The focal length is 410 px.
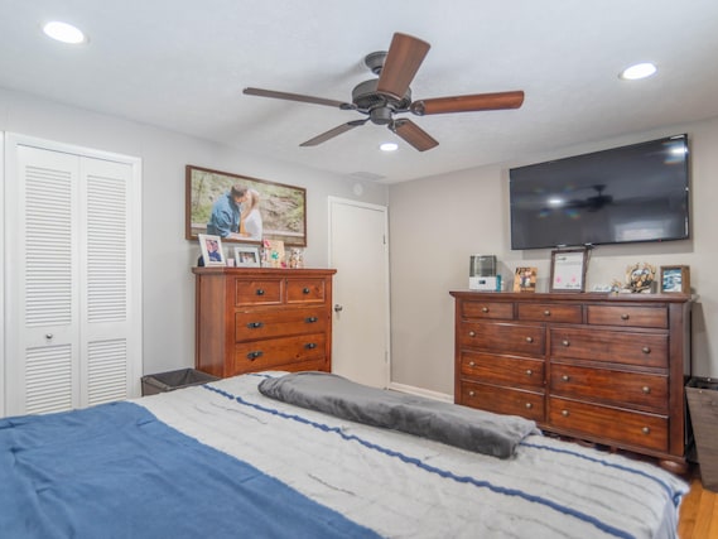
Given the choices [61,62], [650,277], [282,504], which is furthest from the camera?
[650,277]

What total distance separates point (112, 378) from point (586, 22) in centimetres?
333

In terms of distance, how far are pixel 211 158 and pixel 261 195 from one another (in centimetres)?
52

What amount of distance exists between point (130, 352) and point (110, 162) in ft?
4.28

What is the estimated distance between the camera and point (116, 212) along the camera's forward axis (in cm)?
278

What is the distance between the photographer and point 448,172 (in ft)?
13.9

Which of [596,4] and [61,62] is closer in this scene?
[596,4]

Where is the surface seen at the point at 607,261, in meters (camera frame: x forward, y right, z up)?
(3.26, 1.98, 0.06)

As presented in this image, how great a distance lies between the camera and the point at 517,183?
12.1 feet

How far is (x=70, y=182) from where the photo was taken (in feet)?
8.49

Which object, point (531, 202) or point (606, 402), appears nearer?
point (606, 402)

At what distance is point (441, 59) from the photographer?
2.03 meters

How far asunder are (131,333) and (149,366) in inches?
10.7

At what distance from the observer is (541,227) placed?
3520mm

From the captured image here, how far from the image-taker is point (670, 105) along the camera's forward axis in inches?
102

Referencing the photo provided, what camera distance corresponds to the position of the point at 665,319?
8.49 feet

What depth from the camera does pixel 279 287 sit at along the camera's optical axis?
3171 mm

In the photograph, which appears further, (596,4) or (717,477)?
(717,477)

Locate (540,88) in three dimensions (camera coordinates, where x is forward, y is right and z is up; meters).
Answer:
(2.36, 1.05, 1.04)

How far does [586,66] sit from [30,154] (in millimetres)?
3182

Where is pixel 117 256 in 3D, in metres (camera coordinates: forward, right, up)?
(2.78, -1.64, 0.09)

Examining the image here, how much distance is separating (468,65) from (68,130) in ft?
8.07

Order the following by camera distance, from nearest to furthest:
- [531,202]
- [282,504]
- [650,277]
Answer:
1. [282,504]
2. [650,277]
3. [531,202]
